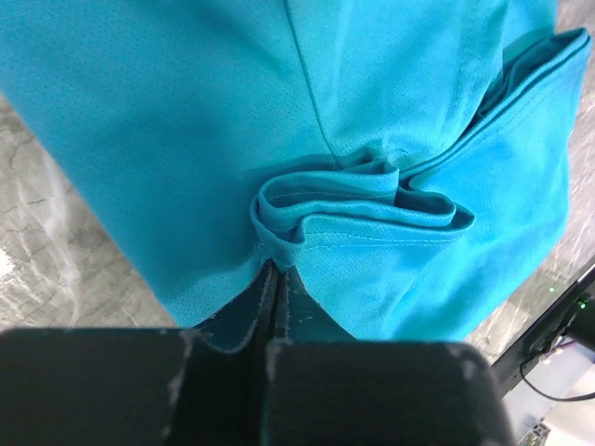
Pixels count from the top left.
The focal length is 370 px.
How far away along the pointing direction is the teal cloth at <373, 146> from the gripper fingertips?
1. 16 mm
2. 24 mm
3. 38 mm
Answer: 3. 38 mm
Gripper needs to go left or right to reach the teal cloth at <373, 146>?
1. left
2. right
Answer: 2. right
